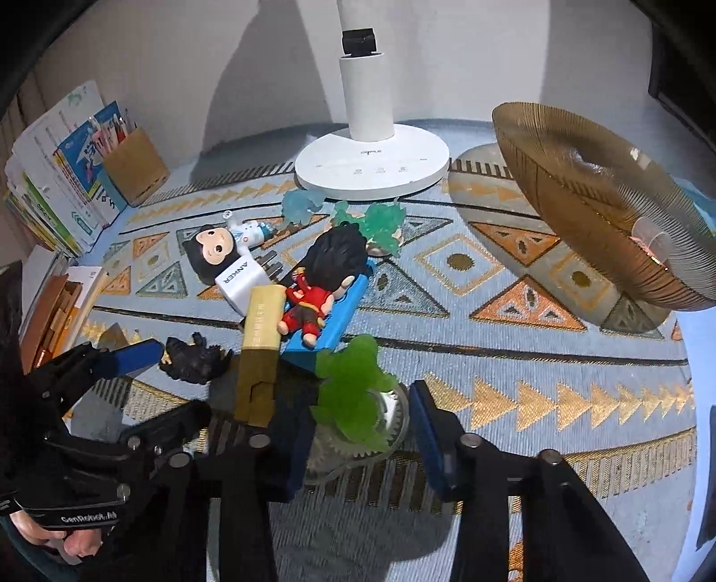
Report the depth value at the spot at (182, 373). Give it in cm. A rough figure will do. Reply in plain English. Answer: Maybe 15 cm.
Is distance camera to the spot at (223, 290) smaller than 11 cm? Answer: No.
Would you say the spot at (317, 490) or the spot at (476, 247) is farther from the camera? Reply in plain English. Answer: the spot at (476, 247)
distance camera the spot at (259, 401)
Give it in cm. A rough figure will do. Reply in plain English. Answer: Maybe 13 cm.
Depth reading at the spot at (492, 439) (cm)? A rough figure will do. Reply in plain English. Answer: 12 cm, roughly.
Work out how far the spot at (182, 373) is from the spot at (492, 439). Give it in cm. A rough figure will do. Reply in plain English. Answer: Straight line: 18 cm.
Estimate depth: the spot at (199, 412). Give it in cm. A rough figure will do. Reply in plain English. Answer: I'd estimate 12 cm.
